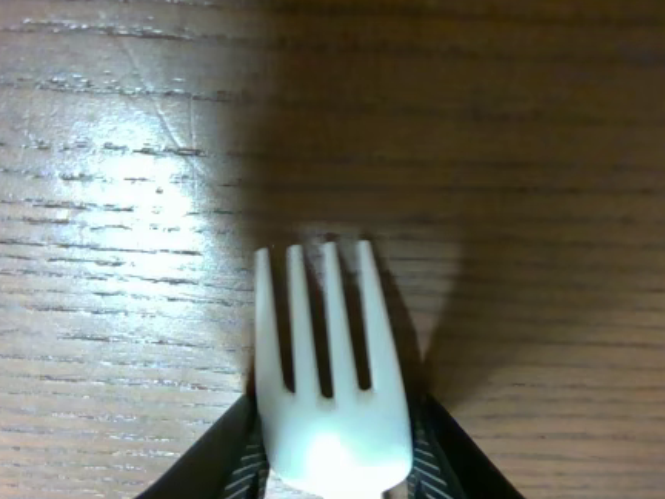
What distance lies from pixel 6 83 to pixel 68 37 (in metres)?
0.011

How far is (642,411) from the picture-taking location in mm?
94

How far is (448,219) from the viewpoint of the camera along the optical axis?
0.239ft

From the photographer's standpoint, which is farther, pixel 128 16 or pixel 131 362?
pixel 131 362

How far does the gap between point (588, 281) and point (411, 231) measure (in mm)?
30

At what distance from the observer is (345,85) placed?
0.063 m

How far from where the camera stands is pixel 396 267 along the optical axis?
7.8 cm

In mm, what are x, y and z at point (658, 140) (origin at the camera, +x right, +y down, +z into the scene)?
(44, -15, 66)

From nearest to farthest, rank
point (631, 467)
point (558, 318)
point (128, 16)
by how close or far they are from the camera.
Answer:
point (128, 16)
point (558, 318)
point (631, 467)

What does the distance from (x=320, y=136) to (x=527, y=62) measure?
2.7cm

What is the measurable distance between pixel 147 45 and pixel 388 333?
54 mm

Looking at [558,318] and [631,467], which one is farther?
[631,467]

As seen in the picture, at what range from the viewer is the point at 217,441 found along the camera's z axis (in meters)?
0.077

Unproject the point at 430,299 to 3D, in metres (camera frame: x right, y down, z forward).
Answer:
(0.016, 0.008, 0.081)

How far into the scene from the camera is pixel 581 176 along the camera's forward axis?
69 mm

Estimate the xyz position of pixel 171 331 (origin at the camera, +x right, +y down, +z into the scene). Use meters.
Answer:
(-0.027, 0.014, 0.085)

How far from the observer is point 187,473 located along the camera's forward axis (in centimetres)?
6.8

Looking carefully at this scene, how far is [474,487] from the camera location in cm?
6.3

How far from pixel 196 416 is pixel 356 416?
0.033 meters

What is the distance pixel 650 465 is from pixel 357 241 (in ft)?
0.271

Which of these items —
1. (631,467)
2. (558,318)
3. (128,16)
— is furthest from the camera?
(631,467)

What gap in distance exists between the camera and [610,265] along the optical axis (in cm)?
7.7
